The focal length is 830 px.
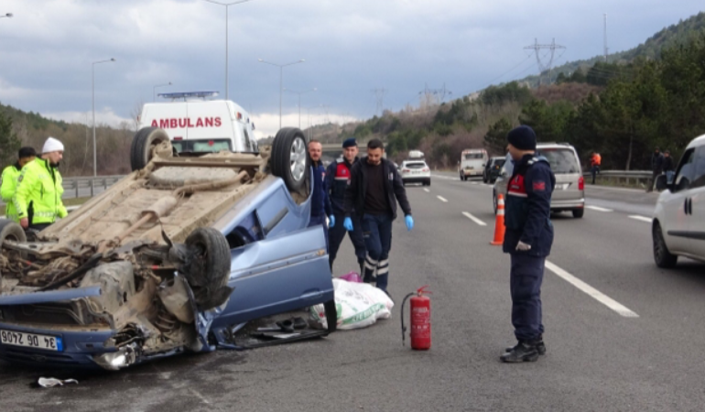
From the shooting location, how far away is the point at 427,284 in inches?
416

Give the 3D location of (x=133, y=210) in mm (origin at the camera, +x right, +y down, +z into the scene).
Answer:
(-1974, 37, 7457)

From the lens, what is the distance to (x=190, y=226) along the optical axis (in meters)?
6.78

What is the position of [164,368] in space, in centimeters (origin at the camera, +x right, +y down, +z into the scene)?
(-144, 124, 634)

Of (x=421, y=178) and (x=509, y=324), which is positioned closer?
(x=509, y=324)

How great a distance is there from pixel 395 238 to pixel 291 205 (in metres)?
8.61

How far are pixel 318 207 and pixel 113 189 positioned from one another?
2321 mm

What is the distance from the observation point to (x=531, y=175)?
6562 mm

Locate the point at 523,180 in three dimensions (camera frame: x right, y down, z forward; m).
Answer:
(1.37, -0.20, 6.65)

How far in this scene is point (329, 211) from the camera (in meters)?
9.88

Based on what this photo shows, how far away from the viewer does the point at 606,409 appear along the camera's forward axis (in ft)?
16.8

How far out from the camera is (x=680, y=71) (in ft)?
140

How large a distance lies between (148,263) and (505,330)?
332cm

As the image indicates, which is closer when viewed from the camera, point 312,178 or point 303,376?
point 303,376

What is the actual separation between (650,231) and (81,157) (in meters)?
65.1

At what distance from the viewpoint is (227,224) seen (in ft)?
22.3

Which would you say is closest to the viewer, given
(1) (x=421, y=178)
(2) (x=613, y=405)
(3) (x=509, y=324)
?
(2) (x=613, y=405)

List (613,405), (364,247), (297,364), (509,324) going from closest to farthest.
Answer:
(613,405)
(297,364)
(509,324)
(364,247)

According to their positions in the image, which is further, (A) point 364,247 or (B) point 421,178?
(B) point 421,178

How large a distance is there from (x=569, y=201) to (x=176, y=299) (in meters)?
15.8

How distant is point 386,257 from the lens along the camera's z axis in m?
8.91

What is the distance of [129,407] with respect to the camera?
17.3 feet

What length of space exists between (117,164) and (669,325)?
65457mm
